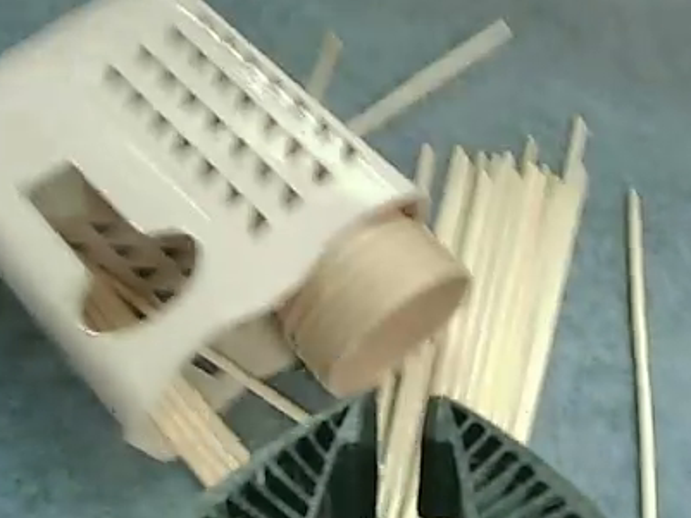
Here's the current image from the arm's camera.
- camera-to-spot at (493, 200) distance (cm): 38
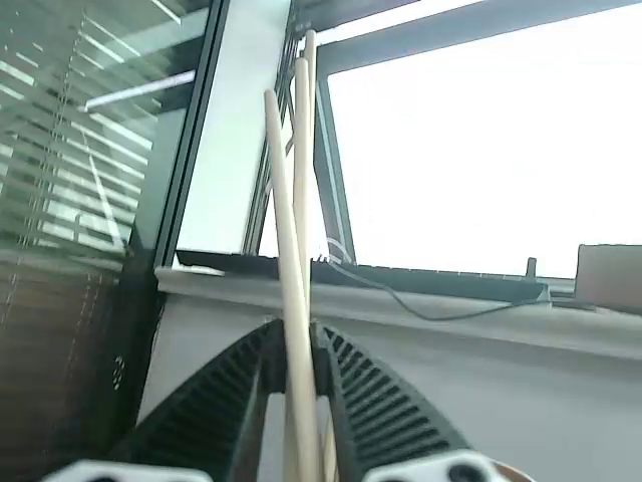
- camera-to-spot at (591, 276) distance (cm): 38
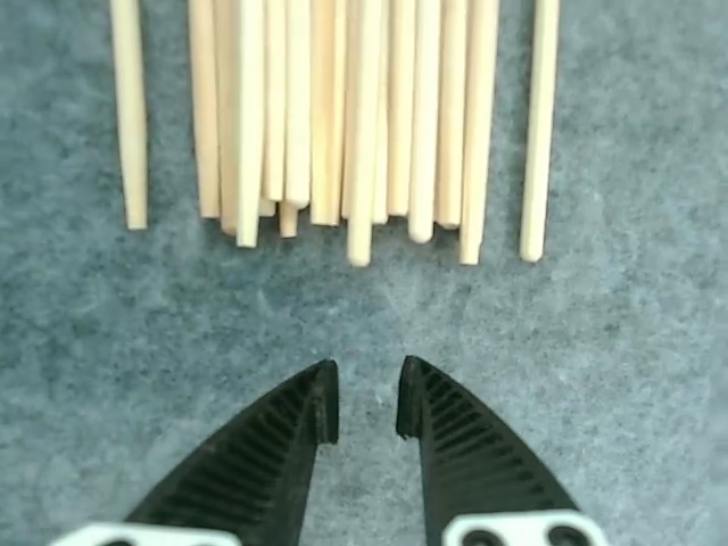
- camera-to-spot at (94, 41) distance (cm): 12
